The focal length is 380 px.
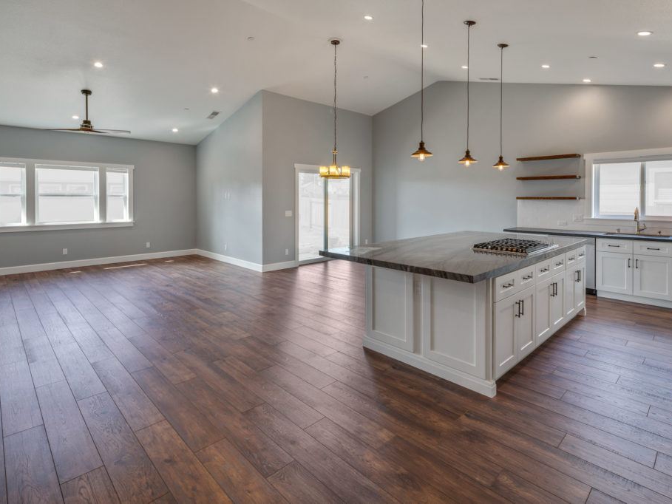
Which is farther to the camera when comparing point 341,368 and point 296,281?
point 296,281

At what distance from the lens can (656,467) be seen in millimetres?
1903

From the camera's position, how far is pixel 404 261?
110 inches

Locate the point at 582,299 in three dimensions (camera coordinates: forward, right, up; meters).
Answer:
(4.38, 2.87, -0.56)

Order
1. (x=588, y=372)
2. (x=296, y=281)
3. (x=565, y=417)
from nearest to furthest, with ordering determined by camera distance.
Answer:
1. (x=565, y=417)
2. (x=588, y=372)
3. (x=296, y=281)

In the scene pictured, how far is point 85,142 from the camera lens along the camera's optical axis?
316 inches

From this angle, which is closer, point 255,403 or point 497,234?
point 255,403

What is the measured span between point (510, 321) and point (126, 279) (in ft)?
21.0

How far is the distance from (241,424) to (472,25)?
4512 millimetres

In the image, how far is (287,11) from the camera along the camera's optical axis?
15.5 ft

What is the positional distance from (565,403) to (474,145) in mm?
5595

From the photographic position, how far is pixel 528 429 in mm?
2238

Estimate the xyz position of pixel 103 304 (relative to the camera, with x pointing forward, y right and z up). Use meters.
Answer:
(5.14, -3.16, -0.72)

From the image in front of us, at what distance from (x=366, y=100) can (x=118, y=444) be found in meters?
7.64

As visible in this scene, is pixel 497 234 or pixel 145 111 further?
pixel 145 111

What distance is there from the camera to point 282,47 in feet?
18.6

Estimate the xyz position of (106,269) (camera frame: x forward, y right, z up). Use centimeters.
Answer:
(784, -474, -36)

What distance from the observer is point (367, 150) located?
9.09m

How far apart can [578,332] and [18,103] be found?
861cm

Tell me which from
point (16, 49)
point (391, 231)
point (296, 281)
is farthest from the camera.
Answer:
point (391, 231)

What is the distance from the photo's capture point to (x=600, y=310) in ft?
15.3

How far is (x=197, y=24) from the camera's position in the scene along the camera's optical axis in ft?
15.4

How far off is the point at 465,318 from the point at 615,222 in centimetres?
440
